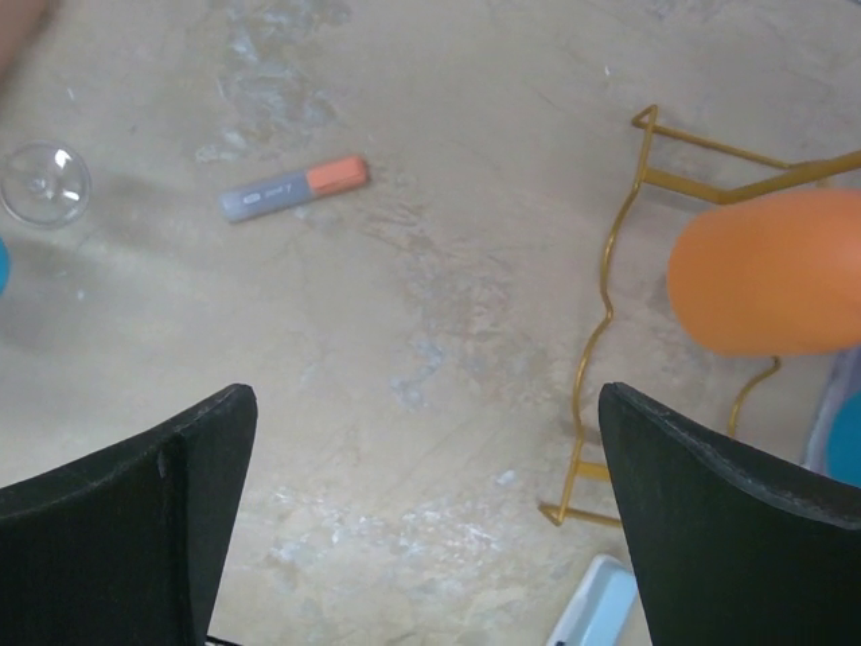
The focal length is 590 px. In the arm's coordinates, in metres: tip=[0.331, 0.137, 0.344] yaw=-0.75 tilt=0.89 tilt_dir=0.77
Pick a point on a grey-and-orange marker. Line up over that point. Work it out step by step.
Grey-and-orange marker: pixel (285, 191)
Going straight down, the gripper lands at: (405, 348)
Gap right in the picture: about -0.095 m
Gap up in the picture: about 0.124 m
Picture right, in the arm's axes = (cos(yaw), sin(yaw)) = (cos(-0.75), sin(-0.75)) = (0.732, -0.682)
Picture up, in the arm's axes = (-sin(yaw), cos(yaw)) = (0.682, 0.732)
Move = gap right * picture right + gap up * picture up = -0.095 * (0.732, -0.682) + 0.124 * (0.682, 0.732) = (0.015, 0.156) m
New position = tip + move = (0.331, 0.137) + (0.015, 0.156) = (0.346, 0.293) m
Length of the move = sqrt(0.015^2 + 0.156^2) = 0.157 m
Lined up already (within 0.02 m)? 0.157 >= 0.02, so no
